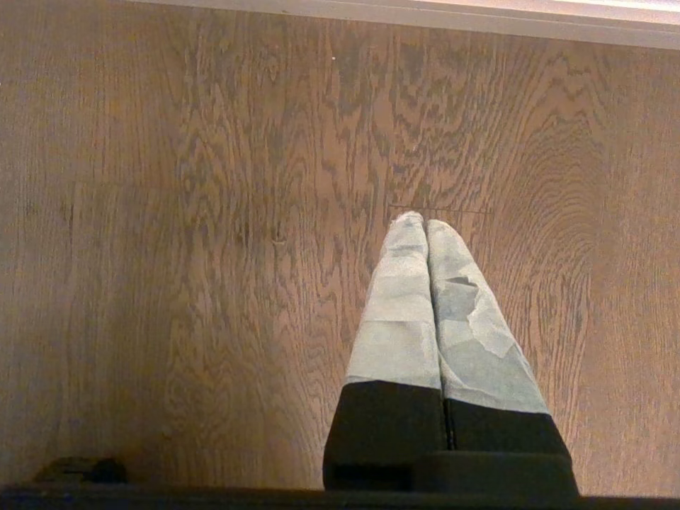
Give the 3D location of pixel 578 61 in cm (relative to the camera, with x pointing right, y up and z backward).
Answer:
(29.5, 24.0, -54.0)

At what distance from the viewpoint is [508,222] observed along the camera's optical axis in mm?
556

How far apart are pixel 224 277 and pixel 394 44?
35.5 cm

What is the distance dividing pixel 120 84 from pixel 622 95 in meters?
0.622

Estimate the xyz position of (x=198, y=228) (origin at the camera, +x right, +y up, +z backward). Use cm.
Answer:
(-17.3, 3.3, -58.5)

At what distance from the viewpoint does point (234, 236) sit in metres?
0.582

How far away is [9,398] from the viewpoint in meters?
0.611

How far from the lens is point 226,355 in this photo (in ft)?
1.934

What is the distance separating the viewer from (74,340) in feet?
1.975

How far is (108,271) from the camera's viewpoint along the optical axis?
595 mm

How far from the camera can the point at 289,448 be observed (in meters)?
0.590

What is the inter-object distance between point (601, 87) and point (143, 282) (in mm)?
620

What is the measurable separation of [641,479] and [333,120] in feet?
2.007

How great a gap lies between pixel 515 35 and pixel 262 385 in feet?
1.761

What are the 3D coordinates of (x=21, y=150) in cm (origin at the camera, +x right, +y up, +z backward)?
(-38.9, 12.8, -59.6)

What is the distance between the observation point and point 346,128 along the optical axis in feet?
1.856

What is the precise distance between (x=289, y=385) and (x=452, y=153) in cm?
35.6

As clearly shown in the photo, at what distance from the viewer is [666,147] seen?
1.766ft
